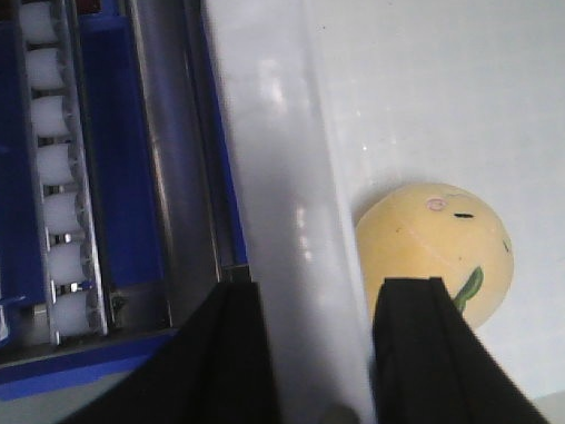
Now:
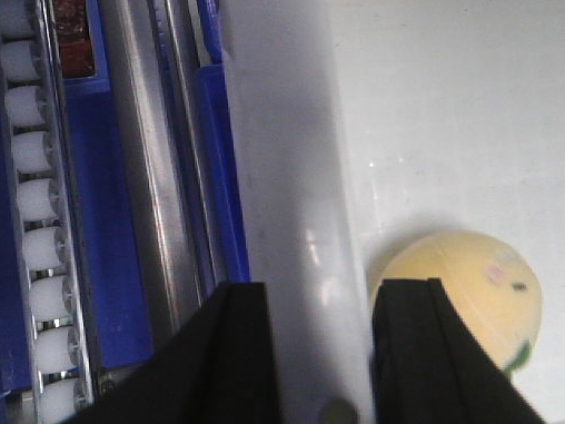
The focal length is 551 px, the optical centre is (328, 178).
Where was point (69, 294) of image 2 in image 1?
[81, 209]
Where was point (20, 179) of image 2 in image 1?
[33, 95]
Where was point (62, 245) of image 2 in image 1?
[75, 162]
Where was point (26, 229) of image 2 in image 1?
[39, 144]
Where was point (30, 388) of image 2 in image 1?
[43, 302]
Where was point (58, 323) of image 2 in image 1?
[69, 238]
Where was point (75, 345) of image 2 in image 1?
[86, 258]
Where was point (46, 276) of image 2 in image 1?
[57, 192]
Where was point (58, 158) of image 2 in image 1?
[71, 76]
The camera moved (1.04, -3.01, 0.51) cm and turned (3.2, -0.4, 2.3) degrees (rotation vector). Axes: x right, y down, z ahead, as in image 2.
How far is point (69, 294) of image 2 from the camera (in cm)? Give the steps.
Same point in image 1: (81, 209)
Lens distortion: small
With the camera's turn undone = (81, 209) rotated by (-3.2, 0.4, -2.3) degrees = (86, 250)
Parallax in y = 250 − 294 = -44 px
Pixels from centre = 250 − 178 = 72 px
Depth = (focal length × move down − pixels from centre × move ahead) / parallax = (551 × (-3.01) − 72 × 0.51) / (-44) = (-1658.51 − 36.72) / (-44) = -1695.23 / (-44) = 38.5 cm
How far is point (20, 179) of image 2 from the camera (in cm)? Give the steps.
Same point in image 1: (33, 95)
Lens distortion: small
With the camera's turn undone = (33, 95) rotated by (-3.2, 0.4, -2.3) degrees = (37, 138)
Parallax in y = 138 − 179 = -41 px
Pixels from centre = 138 − 178 = -40 px
Depth = (focal length × move down − pixels from centre × move ahead) / parallax = (551 × (-3.01) − (-40) × 0.51) / (-41) = (-1658.51 − (-20.4)) / (-41) = -1638.11 / (-41) = 40.0 cm
